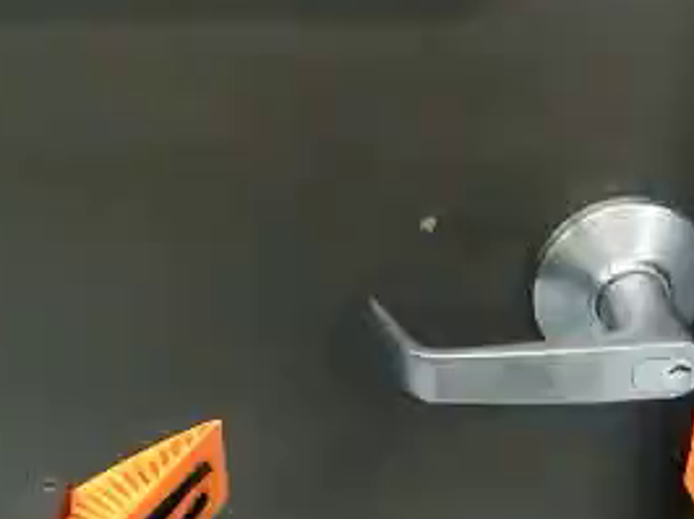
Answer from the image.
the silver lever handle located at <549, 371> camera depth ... 23.1cm
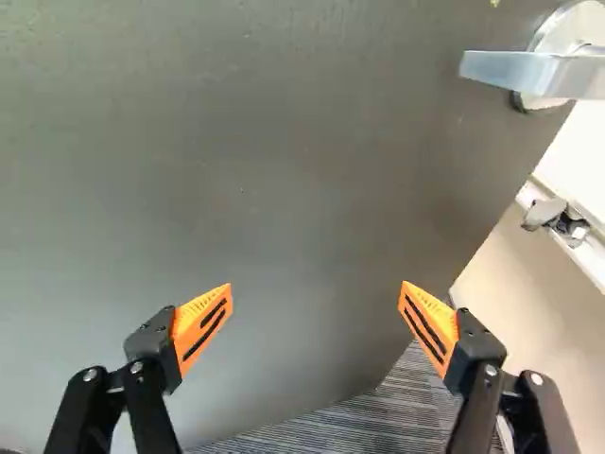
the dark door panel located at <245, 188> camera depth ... 19.2cm
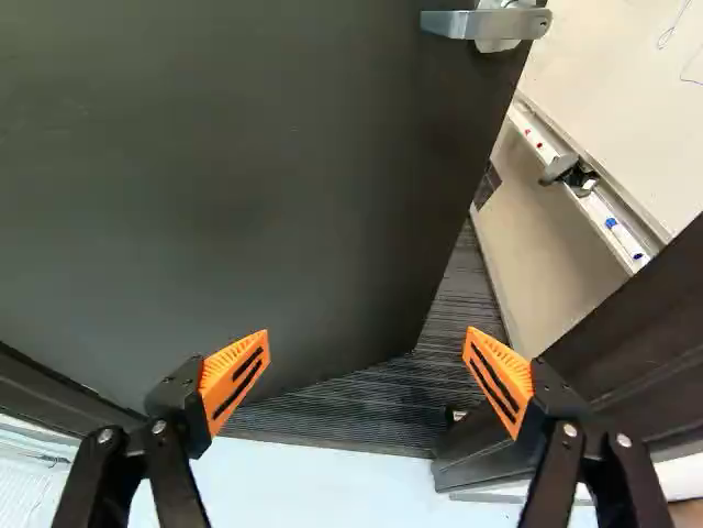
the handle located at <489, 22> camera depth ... 27.8cm
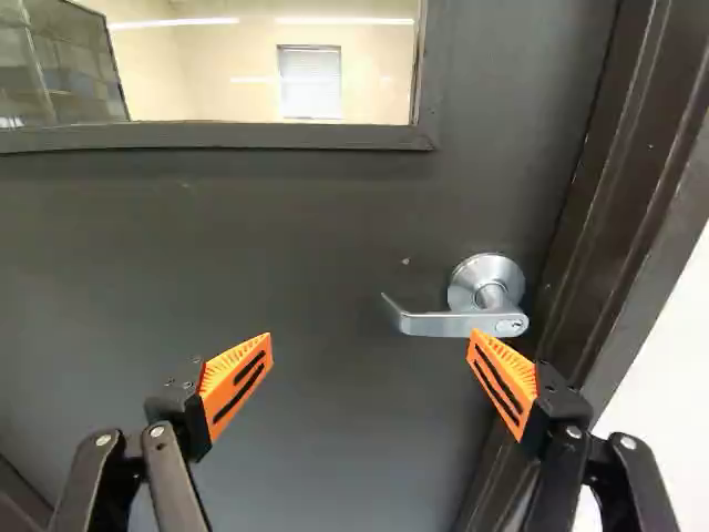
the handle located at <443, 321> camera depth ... 24.6cm
